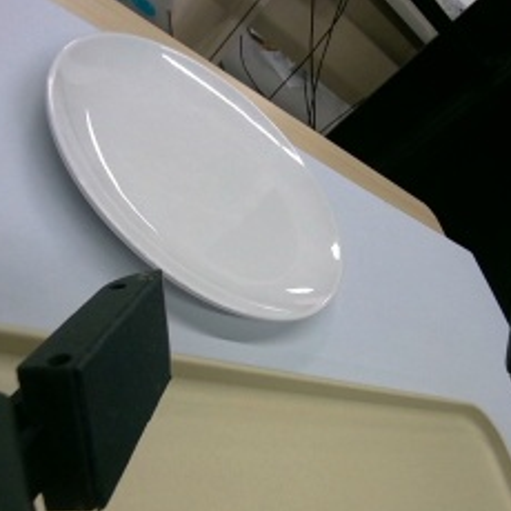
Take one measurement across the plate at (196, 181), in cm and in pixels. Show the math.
Physical size ~ 20.4 cm
Edge pixels: (64, 48), (323, 308)
Size in the image = sqrt((323 - 64)**2 + (308 - 48)**2) = 367 px
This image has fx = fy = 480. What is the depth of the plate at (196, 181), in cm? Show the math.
Depth = focal length * physical size / size in the image = 480 * 20.4 / 367 = 26.7 cm
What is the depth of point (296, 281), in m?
0.309
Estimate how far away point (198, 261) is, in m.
0.256
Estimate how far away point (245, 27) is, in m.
1.336
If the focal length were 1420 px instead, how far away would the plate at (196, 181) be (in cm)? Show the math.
Depth = focal length * physical size / size in the image = 1420 * 20.4 / 367 = 78.9 cm
